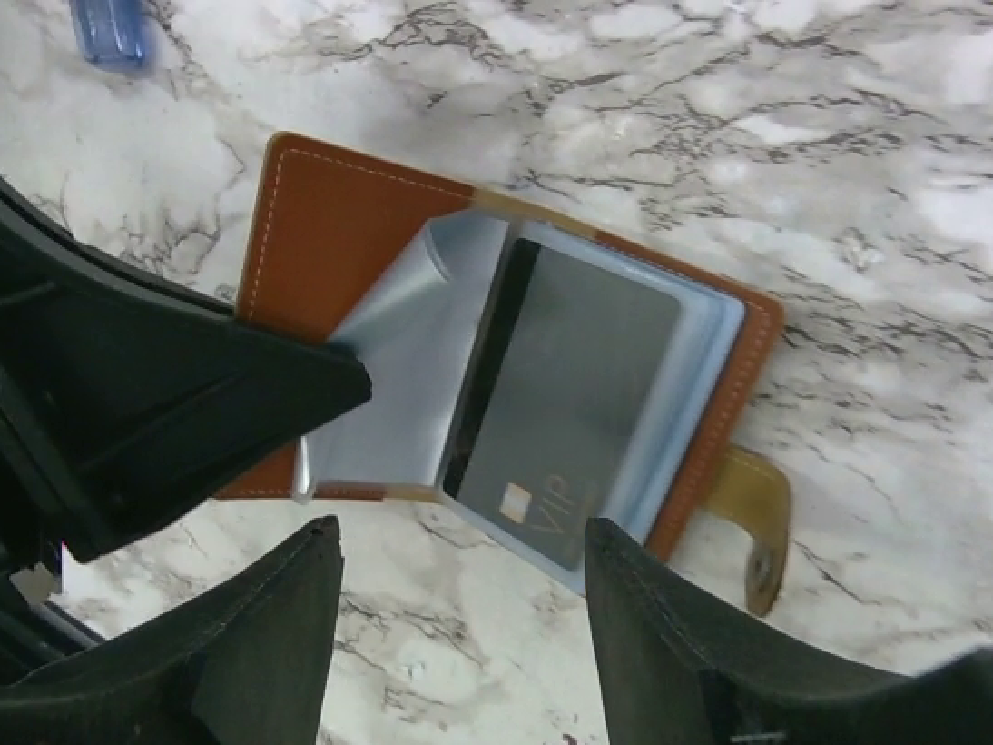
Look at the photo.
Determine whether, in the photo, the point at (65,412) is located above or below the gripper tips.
above
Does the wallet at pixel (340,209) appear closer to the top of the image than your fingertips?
yes
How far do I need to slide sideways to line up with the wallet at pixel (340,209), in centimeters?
left 3.1
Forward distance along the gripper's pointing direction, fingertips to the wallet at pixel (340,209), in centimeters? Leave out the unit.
7.9
